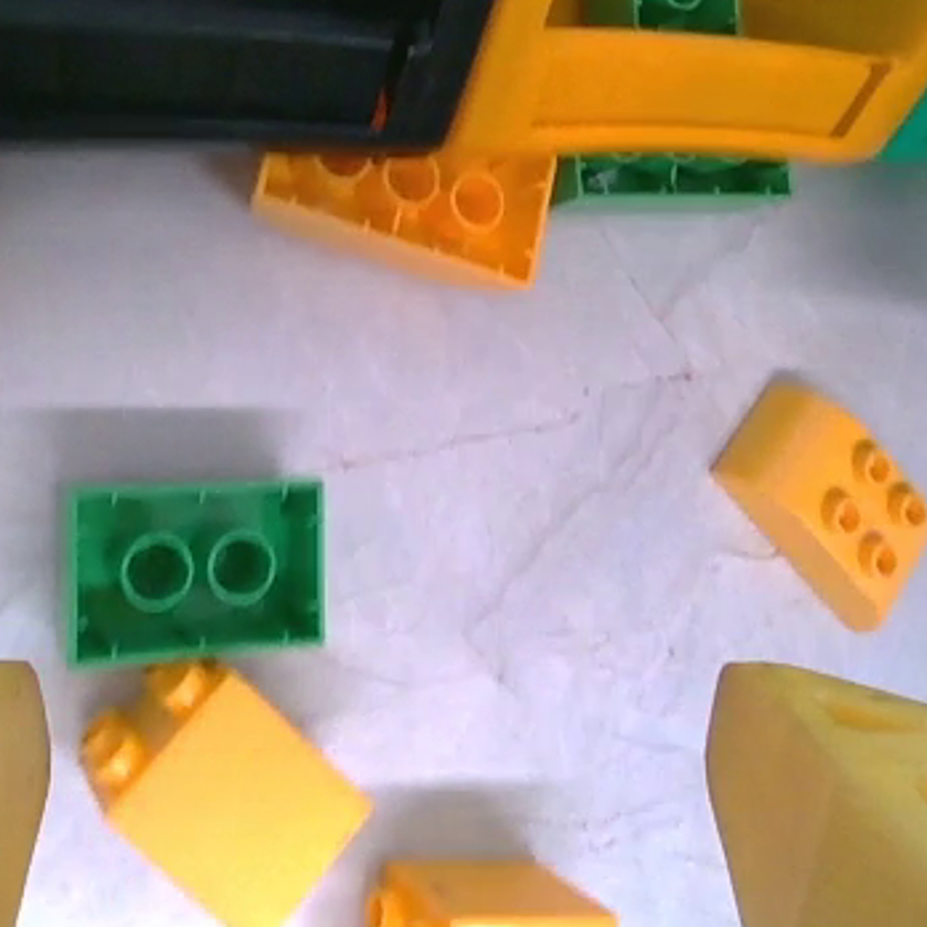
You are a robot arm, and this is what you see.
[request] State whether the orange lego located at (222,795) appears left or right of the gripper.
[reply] It's left for the orange lego located at (222,795).
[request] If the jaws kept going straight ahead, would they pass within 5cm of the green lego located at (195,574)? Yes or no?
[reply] No.
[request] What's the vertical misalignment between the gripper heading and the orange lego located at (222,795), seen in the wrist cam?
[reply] 8.0cm down relative to the gripper axis.
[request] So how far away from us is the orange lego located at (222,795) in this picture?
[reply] 18.1cm from the camera.
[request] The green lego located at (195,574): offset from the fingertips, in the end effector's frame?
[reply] Move 3.4cm left, 5.7cm down and 9.0cm forward.
